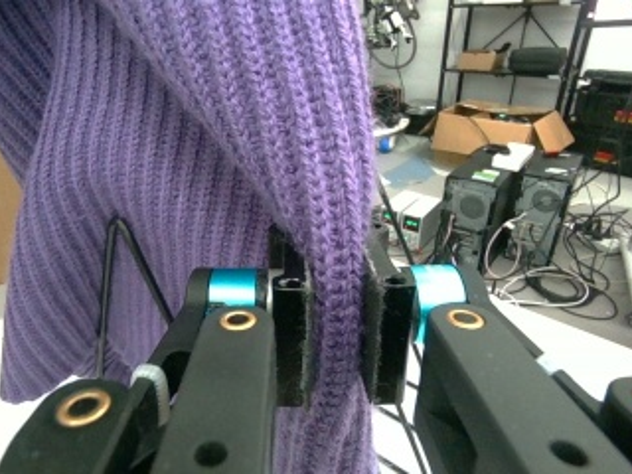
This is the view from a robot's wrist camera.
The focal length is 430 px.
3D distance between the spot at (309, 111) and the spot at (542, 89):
314 cm
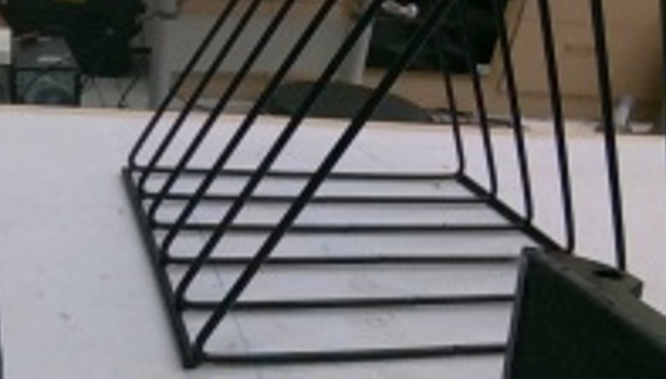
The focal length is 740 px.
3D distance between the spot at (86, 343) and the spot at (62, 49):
172 cm
